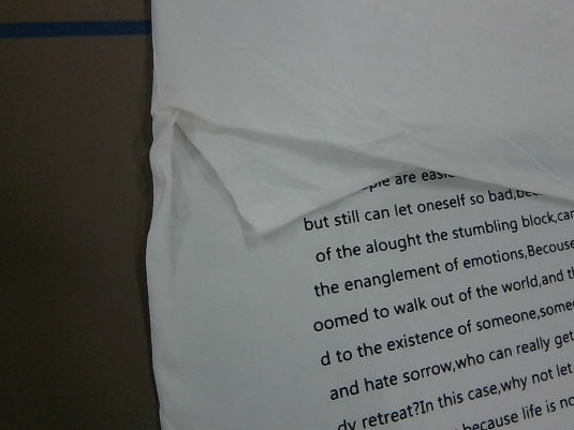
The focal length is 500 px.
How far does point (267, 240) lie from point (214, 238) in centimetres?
3.6

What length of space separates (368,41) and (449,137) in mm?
94

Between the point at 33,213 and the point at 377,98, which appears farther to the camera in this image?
the point at 377,98

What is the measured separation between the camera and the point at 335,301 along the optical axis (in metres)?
0.338

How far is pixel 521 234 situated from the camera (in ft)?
1.259

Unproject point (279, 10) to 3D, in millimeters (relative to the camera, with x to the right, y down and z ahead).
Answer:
(-5, -147, 356)

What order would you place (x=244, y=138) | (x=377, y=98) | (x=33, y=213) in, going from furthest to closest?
(x=377, y=98)
(x=244, y=138)
(x=33, y=213)

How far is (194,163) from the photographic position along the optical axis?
323 millimetres

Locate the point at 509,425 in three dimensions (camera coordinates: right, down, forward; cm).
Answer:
(15.7, 14.8, 36.0)

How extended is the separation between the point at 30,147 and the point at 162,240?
9.9 cm

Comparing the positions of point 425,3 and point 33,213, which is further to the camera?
point 425,3

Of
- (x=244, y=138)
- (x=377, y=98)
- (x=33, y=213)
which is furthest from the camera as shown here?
(x=377, y=98)

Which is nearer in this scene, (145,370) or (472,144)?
(145,370)

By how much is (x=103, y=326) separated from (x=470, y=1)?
1.196ft

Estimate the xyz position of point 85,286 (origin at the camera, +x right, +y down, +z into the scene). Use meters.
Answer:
(-0.122, 0.043, 0.299)

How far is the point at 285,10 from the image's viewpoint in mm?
357

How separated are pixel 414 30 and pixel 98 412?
0.343 m

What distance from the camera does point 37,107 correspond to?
304 millimetres

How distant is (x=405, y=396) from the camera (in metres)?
0.343

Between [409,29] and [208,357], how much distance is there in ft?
0.917

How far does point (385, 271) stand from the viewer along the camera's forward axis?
35.1 cm

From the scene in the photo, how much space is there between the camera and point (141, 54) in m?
0.326

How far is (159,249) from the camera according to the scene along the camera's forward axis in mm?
309
